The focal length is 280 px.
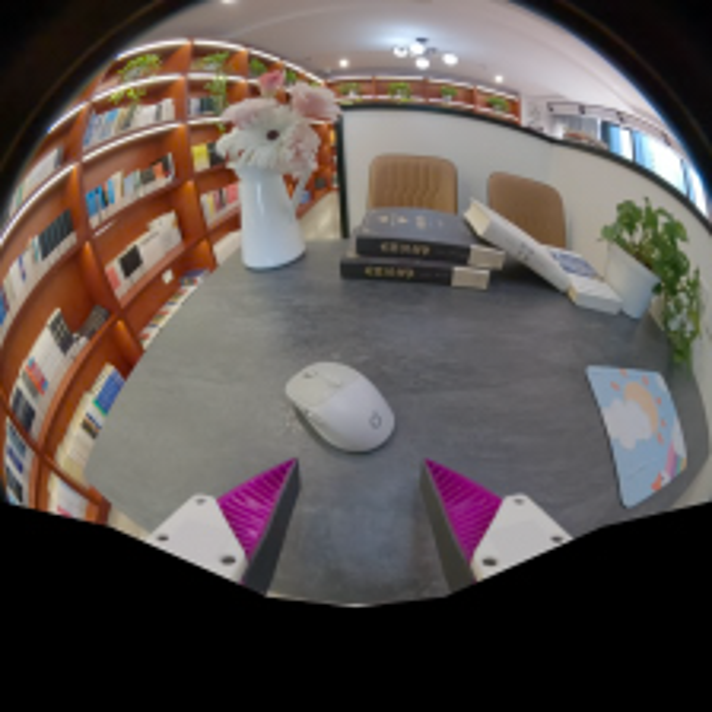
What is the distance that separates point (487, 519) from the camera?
0.08m

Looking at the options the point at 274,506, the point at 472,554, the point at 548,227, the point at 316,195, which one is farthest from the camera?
the point at 316,195

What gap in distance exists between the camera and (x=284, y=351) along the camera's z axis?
321 mm

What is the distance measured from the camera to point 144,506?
0.18 meters

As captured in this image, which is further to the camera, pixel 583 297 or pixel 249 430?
pixel 583 297

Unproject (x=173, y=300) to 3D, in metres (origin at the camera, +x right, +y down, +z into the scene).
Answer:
(-1.221, -0.365, 1.530)

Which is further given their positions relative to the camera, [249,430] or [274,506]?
[249,430]

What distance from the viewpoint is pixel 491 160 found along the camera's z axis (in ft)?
3.28

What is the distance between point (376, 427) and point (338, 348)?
0.13 metres

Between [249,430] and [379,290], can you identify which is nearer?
[249,430]

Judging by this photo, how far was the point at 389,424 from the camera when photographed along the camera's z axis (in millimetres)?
231

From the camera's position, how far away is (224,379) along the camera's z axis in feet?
0.96

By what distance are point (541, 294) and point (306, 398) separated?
0.42 m

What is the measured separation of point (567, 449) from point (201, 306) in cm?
54.0

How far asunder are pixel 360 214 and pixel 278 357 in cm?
128.7

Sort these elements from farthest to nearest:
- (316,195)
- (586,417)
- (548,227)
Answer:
(316,195), (548,227), (586,417)

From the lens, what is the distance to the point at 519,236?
1.183 ft

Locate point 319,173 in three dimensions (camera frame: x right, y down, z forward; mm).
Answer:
(-589, -2871, 3682)

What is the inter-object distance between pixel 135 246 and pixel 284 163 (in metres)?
1.35

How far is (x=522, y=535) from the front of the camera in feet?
0.21

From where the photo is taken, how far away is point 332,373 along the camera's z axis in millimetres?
250

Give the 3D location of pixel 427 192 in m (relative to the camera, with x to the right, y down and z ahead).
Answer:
(0.323, -0.743, 1.084)

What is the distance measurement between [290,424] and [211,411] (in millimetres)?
93
